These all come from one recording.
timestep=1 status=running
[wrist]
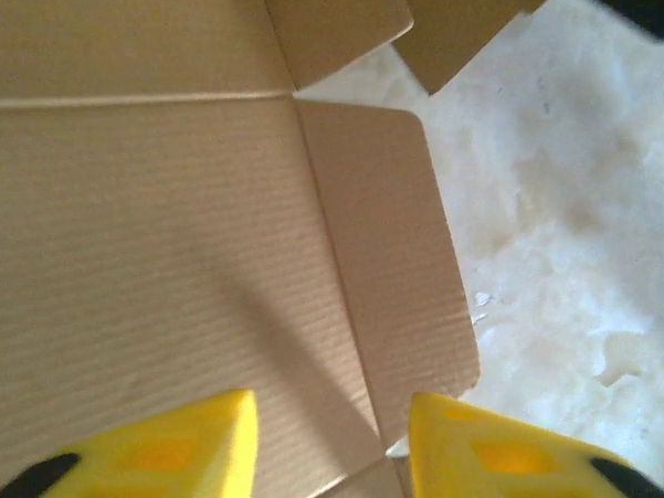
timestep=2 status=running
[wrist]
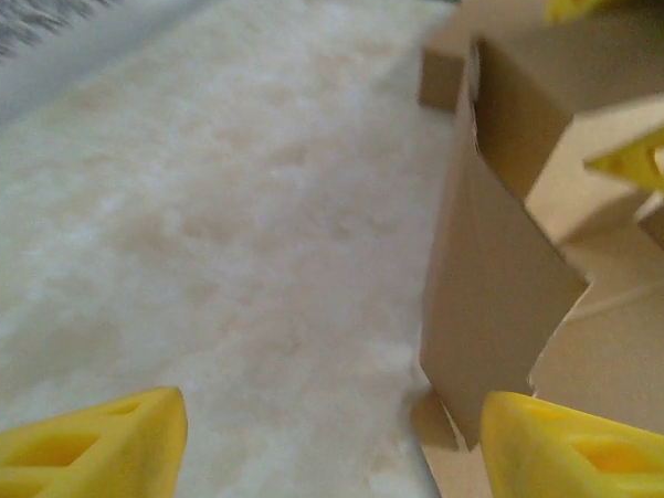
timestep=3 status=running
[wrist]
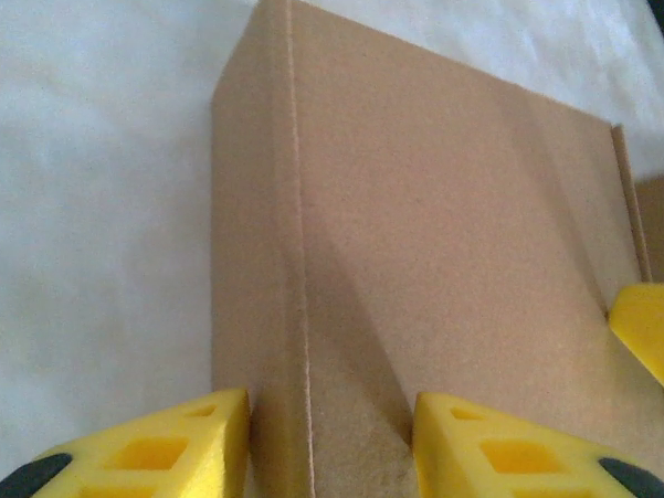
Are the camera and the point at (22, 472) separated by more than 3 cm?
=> Yes
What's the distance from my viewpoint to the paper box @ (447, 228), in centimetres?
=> 11.1
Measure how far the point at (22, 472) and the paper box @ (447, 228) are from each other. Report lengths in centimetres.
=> 9.7
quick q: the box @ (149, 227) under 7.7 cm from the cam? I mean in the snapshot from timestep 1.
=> No
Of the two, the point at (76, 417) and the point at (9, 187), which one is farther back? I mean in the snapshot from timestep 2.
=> point at (9, 187)
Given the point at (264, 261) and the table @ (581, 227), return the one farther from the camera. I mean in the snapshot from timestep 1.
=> table @ (581, 227)
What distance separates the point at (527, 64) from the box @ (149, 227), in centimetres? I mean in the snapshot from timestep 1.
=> 22.1
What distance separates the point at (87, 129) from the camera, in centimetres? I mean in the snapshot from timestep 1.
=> 15.4
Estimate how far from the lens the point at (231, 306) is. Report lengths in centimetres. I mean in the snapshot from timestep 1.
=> 16.4
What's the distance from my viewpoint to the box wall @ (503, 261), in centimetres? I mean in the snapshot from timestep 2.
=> 11.7
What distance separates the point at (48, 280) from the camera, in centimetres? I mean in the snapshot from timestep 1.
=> 14.3
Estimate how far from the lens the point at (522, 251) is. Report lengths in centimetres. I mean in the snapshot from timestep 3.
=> 12.5
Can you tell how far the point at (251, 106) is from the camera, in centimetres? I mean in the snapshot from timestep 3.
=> 10.4
